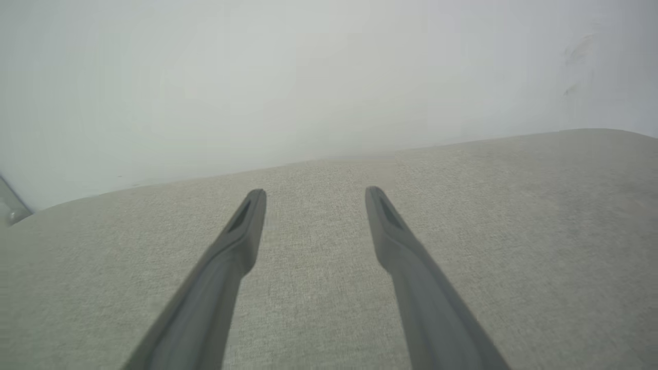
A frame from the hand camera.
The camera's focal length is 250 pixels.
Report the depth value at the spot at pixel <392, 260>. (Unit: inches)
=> 3.1 inches.
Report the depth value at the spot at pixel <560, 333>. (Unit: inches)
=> 6.1 inches.
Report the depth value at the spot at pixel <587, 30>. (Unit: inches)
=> 21.4 inches.
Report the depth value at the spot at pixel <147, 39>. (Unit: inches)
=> 18.0 inches.
